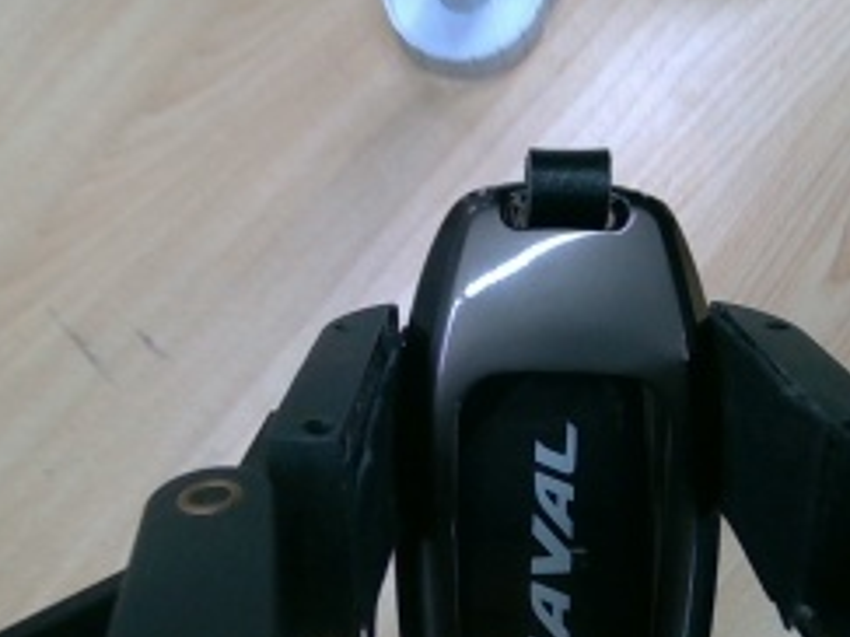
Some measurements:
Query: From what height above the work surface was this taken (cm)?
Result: 26.9cm
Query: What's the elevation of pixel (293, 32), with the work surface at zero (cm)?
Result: 0.0cm
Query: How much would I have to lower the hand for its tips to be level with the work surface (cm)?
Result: 15.5cm
